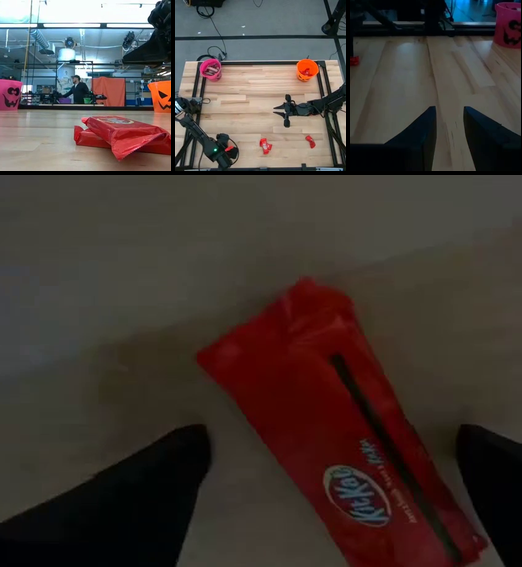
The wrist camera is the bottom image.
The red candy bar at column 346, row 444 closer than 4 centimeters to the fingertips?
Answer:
yes
